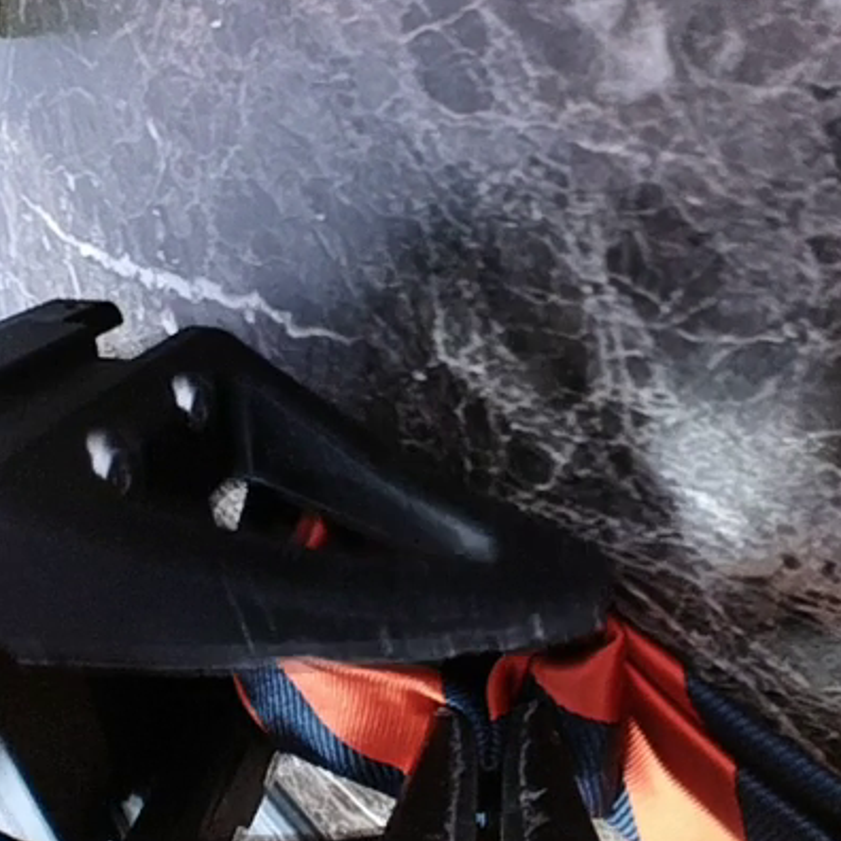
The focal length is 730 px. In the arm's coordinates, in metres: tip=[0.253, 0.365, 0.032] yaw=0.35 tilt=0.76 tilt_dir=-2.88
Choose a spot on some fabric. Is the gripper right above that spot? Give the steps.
Fabric: pixel (682, 769)
Going straight down, the gripper lands at: (578, 663)
Offset right in the picture ≈ 0.025 m
Offset up in the picture ≈ 0.001 m
Picture right, in the arm's axes = (cos(yaw), sin(yaw)) = (cos(0.35), sin(0.35)) = (0.939, 0.343)
Picture up, in the arm's axes = (-sin(yaw), cos(yaw)) = (-0.343, 0.939)
Move = offset right × picture right + offset up × picture up = 0.025 × (0.939, 0.343) + 0.001 × (-0.343, 0.939) = (0.023, 0.010) m
Goal = tip + move = (0.253, 0.365) + (0.023, 0.010) = (0.276, 0.375) m
Length of the move = √(0.023² + 0.010²) = 0.025 m
Lined up (within 0.02 m)? 0.025 ≥ 0.02, so no
